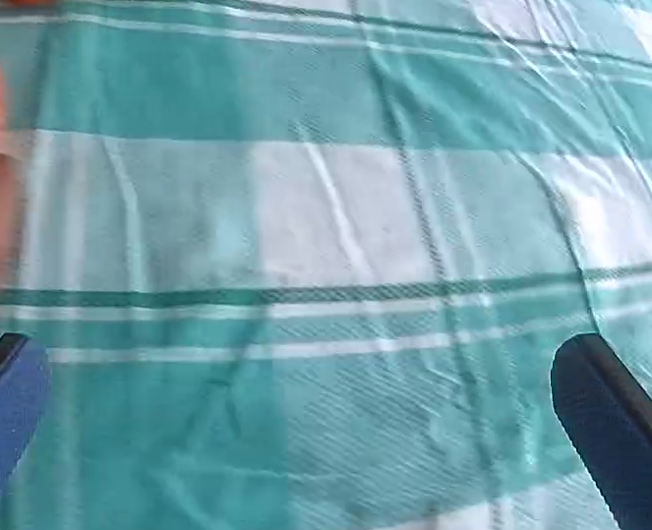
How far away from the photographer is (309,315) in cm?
24.0

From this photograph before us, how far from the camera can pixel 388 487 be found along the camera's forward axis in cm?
21.6

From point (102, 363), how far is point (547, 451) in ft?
0.60

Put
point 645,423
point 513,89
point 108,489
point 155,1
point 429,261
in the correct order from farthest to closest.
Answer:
point 513,89
point 155,1
point 429,261
point 108,489
point 645,423

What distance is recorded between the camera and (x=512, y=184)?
0.31 m

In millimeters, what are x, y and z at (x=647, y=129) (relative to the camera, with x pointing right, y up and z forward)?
(229, 87, 378)

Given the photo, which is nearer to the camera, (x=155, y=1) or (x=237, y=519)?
(x=237, y=519)

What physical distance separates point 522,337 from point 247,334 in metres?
0.12

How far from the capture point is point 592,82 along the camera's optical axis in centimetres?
38.2

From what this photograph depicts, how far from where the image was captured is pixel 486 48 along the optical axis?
0.36 metres

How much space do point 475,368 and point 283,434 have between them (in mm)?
87

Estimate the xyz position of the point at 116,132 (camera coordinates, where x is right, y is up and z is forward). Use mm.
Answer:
(-93, 57, 252)

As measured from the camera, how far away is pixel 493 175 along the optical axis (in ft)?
1.01

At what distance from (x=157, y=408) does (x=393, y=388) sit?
0.296ft

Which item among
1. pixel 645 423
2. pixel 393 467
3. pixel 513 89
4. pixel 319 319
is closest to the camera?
pixel 645 423

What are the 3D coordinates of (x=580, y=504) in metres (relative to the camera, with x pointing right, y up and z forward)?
(0.109, -0.107, 0.233)

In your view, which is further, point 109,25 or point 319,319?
point 109,25

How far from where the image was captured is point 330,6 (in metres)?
0.34

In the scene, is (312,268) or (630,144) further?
(630,144)

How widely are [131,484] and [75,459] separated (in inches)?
0.81

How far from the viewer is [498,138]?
1.061ft

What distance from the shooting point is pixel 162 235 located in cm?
23.6

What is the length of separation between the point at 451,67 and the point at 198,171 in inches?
6.87
